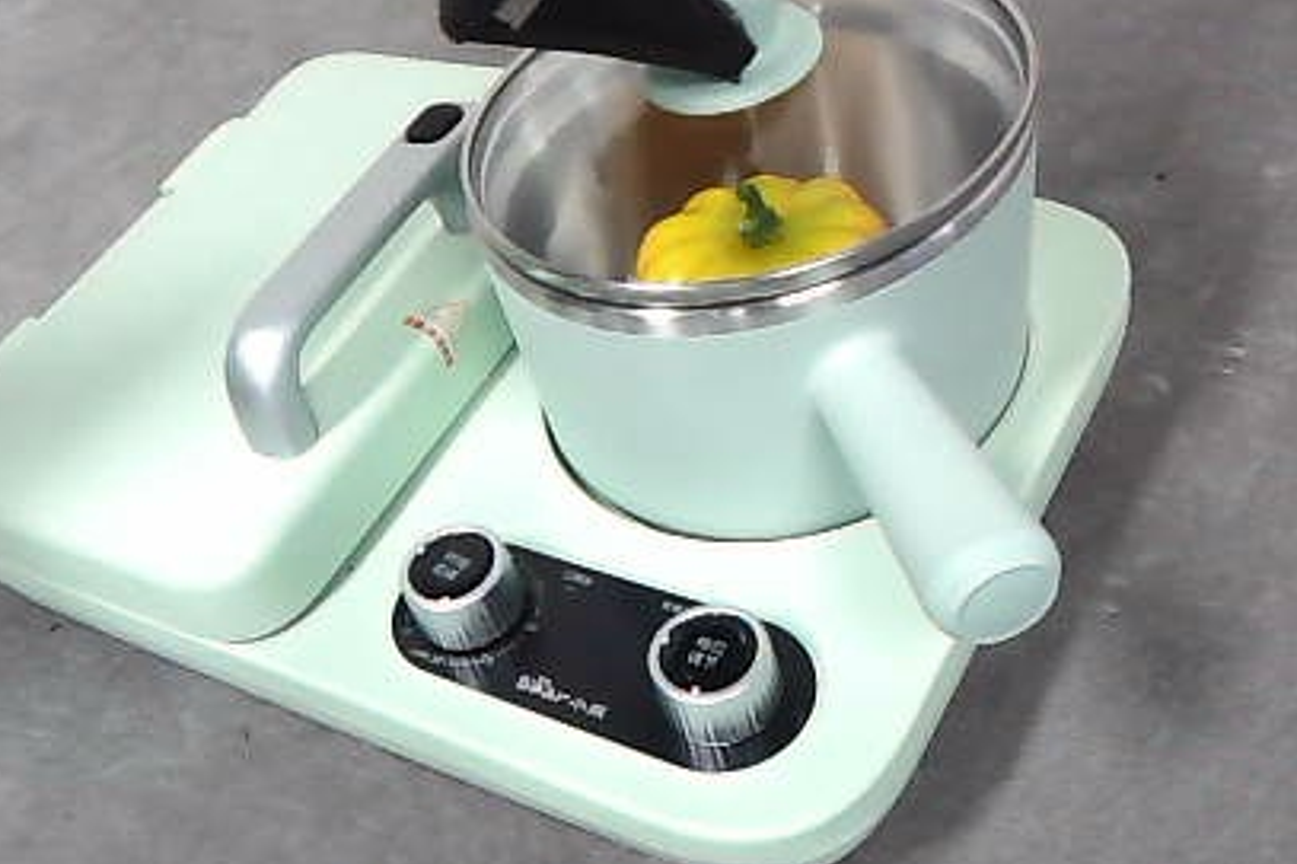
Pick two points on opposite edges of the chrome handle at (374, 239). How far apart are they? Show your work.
Real size ≈ 12.8 cm
Endpoints: (241, 428), (466, 110)
Apparent size = √((466 - 241)² + (428 - 110)²) = 390 px
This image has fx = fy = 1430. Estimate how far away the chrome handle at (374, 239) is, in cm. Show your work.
Depth = focal length · real size / apparent size = 1430 · 12.8 / 390 = 46.9 cm
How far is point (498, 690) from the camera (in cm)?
40.8
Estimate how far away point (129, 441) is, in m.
0.467
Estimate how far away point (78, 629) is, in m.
0.550
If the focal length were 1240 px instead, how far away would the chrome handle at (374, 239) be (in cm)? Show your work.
Depth = focal length · real size / apparent size = 1240 · 12.8 / 390 = 40.7 cm
